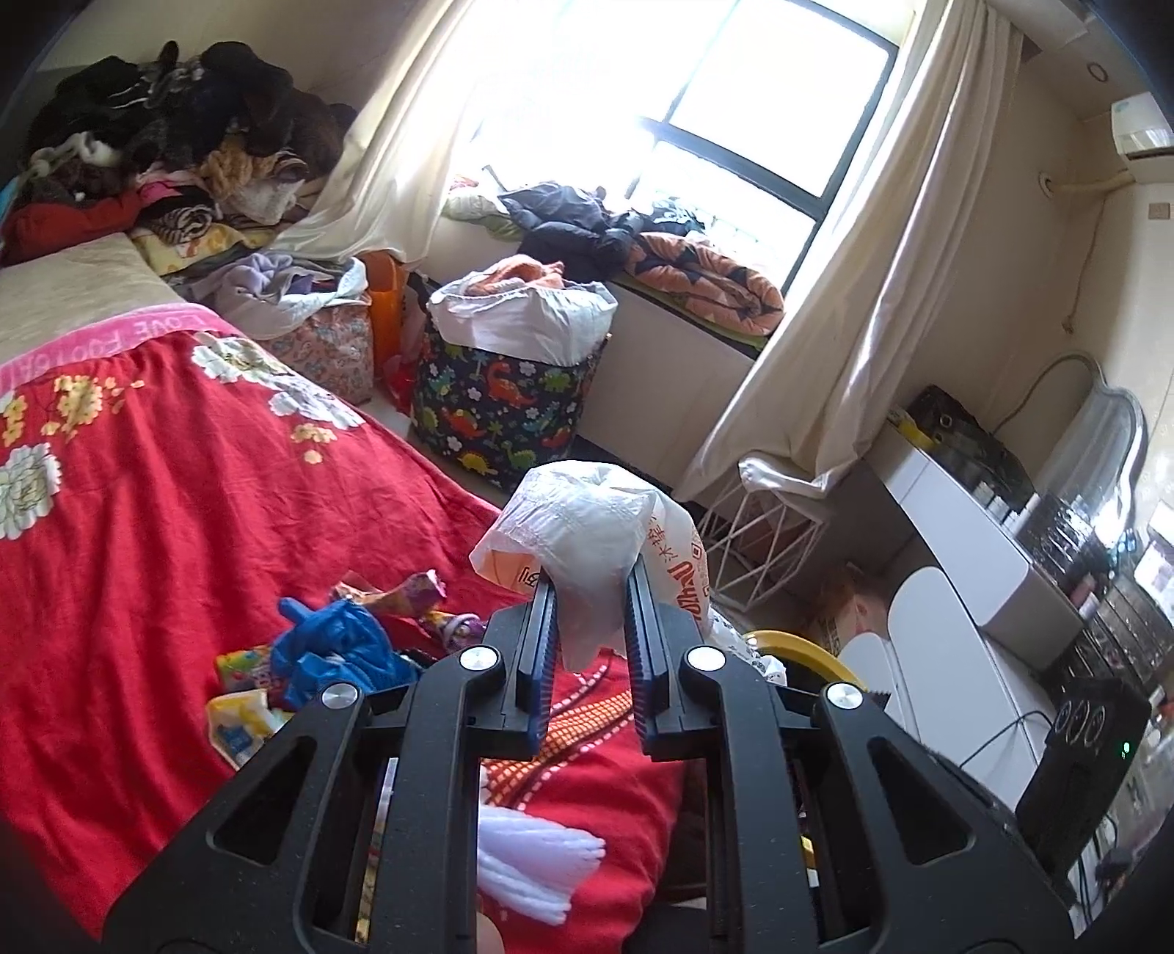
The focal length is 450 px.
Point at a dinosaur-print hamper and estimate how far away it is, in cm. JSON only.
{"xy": [503, 415], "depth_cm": 118.2}
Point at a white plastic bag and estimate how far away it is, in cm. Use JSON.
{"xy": [580, 521], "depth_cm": 11.7}
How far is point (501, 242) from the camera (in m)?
1.463
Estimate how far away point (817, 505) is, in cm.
116.3
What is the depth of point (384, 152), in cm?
116.2
